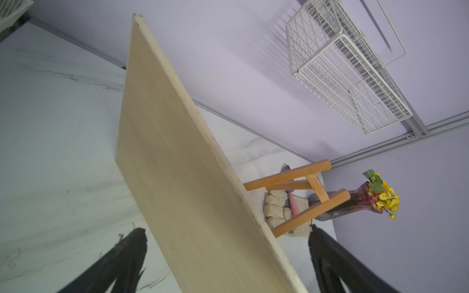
The hand-frame displacement from the fingertips to the board near (222, 251) is 1 cm to the left, 7 cm down and 4 cm forward.
